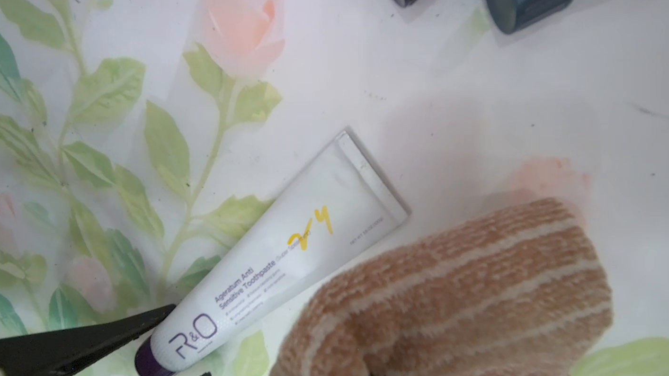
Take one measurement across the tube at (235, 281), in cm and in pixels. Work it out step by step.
Real size ≈ 16.7 cm
Opposite edges: (135, 359), (378, 173)
Size in the image = sqrt((378 - 135)^2 + (359 - 173)^2) = 306 px
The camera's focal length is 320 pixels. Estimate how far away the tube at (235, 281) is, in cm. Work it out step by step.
Distance = focal length * real size / size in the image = 320 * 16.7 / 306 = 17.5 cm
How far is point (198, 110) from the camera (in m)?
0.166
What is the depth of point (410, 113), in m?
0.142
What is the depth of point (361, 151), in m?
0.152
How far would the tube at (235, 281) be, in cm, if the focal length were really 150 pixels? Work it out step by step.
Distance = focal length * real size / size in the image = 150 * 16.7 / 306 = 8.2 cm
